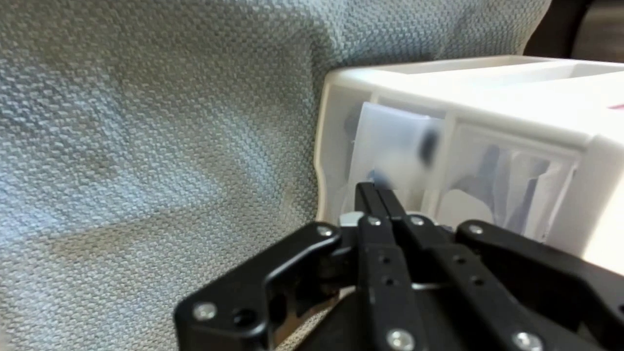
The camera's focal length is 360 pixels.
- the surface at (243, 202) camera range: 23.6cm
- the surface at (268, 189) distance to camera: 23.7cm
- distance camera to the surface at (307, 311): 11.6cm
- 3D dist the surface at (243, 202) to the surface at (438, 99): 13.8cm
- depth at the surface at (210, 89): 20.0cm
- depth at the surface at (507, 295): 8.3cm
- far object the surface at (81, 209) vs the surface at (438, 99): The surface at (81, 209)
